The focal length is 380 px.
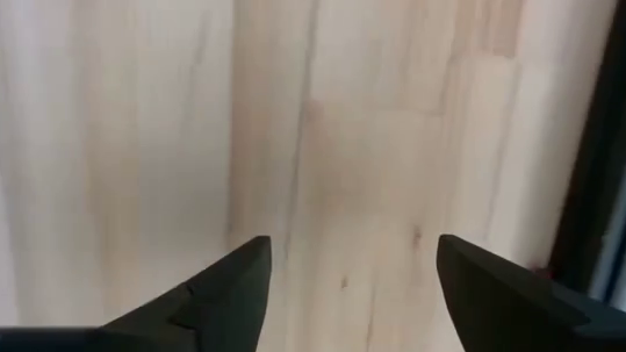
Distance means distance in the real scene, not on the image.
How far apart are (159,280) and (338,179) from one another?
63mm

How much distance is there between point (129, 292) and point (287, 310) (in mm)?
50

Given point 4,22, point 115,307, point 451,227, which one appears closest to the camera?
point 4,22

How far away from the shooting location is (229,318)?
7.1cm

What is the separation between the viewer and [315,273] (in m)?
0.13

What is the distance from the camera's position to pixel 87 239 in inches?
4.13

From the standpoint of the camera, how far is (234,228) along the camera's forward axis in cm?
11.5

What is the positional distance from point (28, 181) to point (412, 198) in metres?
0.11

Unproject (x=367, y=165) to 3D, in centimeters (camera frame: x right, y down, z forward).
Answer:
(1.8, -0.3, 12.2)

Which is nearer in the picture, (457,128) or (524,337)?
(524,337)

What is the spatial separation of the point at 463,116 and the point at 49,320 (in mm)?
143

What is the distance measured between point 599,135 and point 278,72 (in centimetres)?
11.9

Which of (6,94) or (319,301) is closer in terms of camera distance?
(6,94)

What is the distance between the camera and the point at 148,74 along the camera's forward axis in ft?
0.33

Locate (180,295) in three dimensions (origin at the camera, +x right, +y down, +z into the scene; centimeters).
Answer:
(-2.4, 2.2, 6.8)

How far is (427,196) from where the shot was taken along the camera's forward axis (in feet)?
0.43

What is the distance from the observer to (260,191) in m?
0.12

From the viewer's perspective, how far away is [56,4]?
0.09 meters

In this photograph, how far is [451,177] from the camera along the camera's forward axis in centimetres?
13.2

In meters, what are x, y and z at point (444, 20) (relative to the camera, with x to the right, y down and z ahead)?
(0.041, -0.049, 0.118)

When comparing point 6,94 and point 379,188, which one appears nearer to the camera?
point 6,94

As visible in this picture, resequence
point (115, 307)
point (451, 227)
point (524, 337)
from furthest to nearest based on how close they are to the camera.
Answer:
point (451, 227) > point (115, 307) > point (524, 337)

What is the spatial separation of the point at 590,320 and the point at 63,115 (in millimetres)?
121
